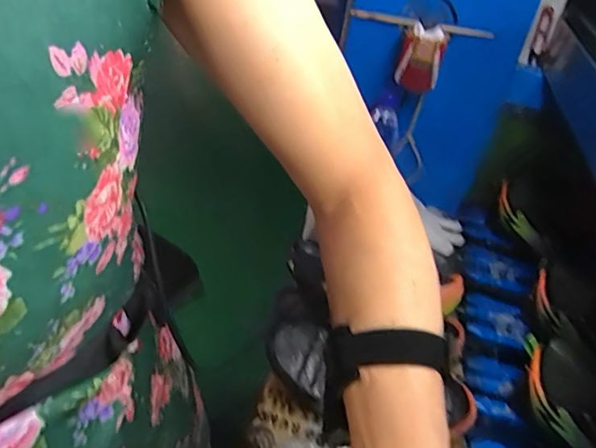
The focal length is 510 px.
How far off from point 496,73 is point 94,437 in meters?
0.794

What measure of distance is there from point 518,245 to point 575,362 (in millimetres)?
381

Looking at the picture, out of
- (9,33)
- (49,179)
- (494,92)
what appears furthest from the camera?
(494,92)

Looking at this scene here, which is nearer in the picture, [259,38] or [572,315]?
[259,38]

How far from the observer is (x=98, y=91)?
0.629 ft

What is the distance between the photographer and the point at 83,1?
6.95 inches

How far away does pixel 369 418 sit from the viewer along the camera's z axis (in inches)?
10.90

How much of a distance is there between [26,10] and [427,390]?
9.64 inches

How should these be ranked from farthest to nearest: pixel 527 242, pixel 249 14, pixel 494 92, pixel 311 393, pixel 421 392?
pixel 527 242 > pixel 494 92 > pixel 311 393 > pixel 421 392 > pixel 249 14

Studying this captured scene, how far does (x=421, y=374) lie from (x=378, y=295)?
4.9 centimetres

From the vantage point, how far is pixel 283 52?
0.256 m

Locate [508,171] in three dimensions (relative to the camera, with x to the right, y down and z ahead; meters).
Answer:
(0.398, -0.098, 0.965)

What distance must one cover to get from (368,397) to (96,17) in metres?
0.224

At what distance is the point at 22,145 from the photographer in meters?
0.165

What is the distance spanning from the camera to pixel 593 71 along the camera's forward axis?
1.956 ft

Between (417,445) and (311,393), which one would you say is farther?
(311,393)

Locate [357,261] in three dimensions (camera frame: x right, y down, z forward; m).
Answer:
(0.036, 0.023, 0.312)

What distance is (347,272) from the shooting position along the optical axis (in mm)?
317

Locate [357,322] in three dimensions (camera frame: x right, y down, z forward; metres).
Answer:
(0.035, 0.058, 0.302)

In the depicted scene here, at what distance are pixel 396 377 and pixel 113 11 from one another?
22.0 centimetres

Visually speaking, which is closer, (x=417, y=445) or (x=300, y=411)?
(x=417, y=445)

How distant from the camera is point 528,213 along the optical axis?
939 mm

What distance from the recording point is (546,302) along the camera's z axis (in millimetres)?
765
